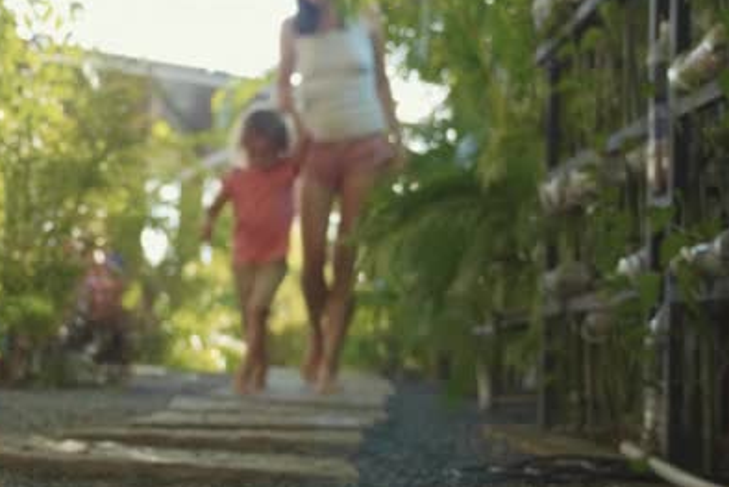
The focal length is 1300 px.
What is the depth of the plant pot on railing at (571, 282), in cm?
275.6
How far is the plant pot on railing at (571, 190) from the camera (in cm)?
275.2
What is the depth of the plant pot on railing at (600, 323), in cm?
254.6
